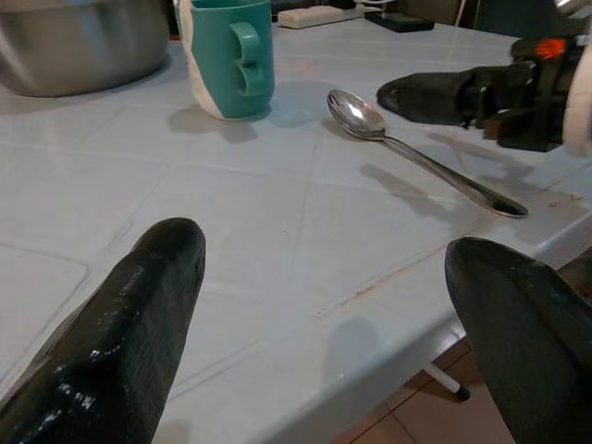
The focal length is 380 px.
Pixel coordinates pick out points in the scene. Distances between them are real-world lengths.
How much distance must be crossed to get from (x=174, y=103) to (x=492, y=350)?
0.39 meters

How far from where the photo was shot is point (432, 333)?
16.6cm

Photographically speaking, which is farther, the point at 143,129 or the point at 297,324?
the point at 143,129

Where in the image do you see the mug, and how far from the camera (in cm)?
[227, 56], 28.8 cm

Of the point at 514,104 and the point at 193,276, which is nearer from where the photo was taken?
the point at 193,276

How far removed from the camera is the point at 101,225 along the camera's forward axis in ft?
0.75

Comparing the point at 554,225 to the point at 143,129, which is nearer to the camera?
the point at 554,225

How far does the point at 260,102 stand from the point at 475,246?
272mm

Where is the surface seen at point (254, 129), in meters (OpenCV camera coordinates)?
(-0.037, -0.080, 0.329)

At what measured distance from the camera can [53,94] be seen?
16.54 inches

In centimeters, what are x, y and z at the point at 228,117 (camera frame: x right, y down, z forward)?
(-6.2, -9.3, 33.6)

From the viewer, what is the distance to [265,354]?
0.15 m

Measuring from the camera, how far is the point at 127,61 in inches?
17.18

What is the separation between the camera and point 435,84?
21.0cm

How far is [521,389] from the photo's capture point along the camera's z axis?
0.07 metres

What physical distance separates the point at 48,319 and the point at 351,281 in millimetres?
143

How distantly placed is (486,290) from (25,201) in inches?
11.36

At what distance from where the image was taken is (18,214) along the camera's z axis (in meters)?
0.24
